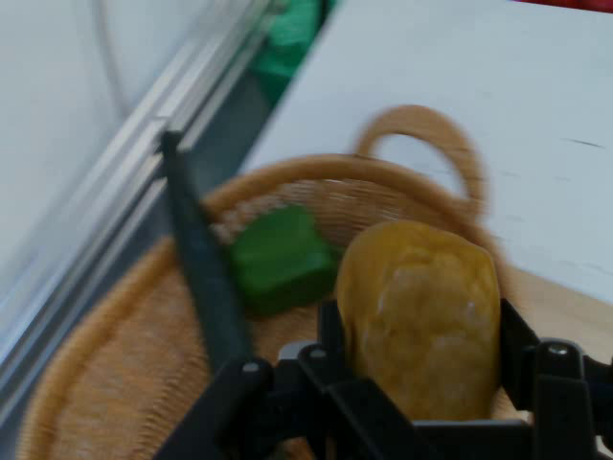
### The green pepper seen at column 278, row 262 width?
75 mm

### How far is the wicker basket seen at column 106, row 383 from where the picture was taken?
427 mm

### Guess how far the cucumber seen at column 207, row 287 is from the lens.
404 mm

